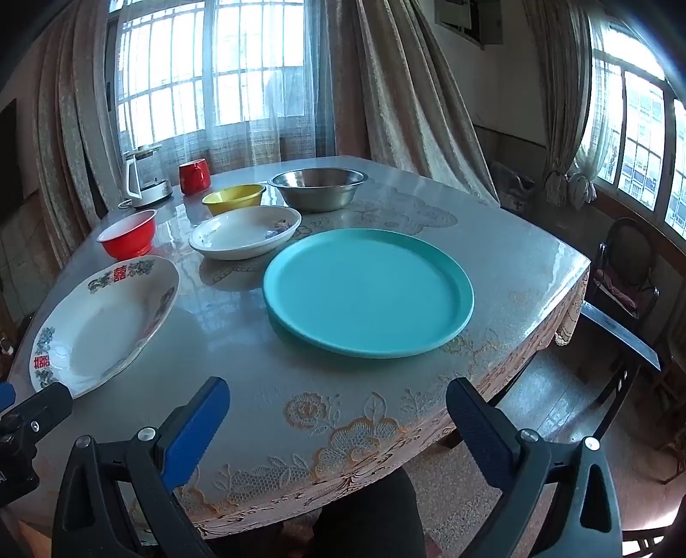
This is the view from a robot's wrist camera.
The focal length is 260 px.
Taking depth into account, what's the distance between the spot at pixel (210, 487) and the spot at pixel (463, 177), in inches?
62.6 inches

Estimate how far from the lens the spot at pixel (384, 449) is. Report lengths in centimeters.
14.0 centimeters

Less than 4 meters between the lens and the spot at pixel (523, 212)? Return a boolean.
true

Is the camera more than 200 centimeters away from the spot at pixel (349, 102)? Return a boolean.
false

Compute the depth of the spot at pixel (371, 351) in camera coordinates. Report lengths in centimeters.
17.8 centimeters

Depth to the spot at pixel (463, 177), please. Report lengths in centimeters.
124.6 centimeters

